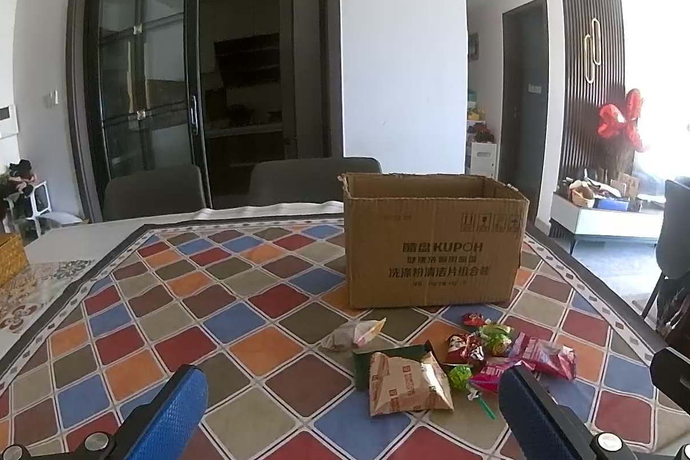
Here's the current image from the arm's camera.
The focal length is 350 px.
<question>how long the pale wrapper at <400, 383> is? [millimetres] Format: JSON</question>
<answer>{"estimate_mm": 74}</answer>
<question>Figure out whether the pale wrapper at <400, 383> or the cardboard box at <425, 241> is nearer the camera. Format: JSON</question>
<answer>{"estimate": "pale wrapper"}</answer>
